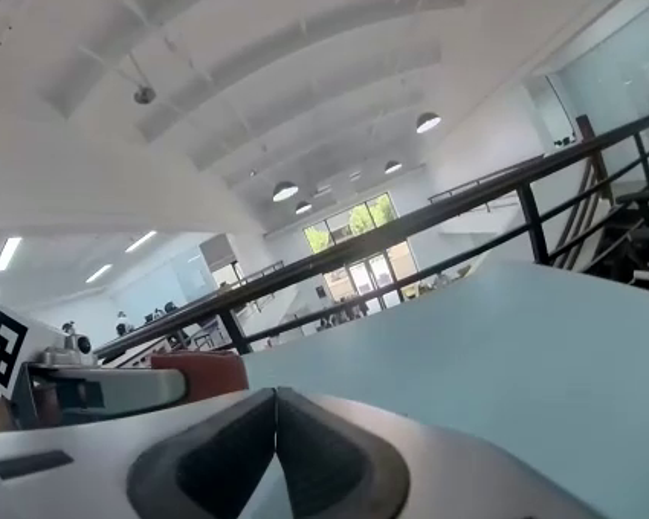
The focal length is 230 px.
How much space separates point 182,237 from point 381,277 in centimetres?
542.7

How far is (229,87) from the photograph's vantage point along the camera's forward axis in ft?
9.035

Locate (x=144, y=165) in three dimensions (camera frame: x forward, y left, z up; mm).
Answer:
(2698, 2651, 1494)

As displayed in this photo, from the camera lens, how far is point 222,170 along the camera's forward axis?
4540 mm

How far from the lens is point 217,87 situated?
265.6 centimetres

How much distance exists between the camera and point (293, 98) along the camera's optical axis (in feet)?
12.112

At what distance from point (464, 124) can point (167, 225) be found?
20.061 ft

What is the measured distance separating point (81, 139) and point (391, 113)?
611.2cm

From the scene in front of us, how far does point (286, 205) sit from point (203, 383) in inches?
268.38

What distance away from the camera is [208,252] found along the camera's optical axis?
528.1cm

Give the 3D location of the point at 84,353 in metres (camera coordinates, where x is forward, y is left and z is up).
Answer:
(0.131, 0.217, -0.087)

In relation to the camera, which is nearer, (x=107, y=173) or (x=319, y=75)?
(x=107, y=173)

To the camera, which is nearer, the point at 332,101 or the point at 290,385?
the point at 290,385

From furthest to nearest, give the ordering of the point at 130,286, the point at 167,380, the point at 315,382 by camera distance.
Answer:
the point at 130,286, the point at 315,382, the point at 167,380

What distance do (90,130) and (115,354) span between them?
2.955 m

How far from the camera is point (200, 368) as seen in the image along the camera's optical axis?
0.487 feet

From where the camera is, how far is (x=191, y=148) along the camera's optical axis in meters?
3.575

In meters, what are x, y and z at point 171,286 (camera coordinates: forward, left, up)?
(5.003, 3.856, -0.661)

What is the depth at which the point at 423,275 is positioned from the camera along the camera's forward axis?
36.27 inches

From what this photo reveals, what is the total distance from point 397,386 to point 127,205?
3.416 metres

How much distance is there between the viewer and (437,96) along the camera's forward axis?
4563 millimetres

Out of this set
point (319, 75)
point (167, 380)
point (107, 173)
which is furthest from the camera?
point (319, 75)

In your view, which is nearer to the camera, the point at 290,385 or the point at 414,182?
the point at 290,385
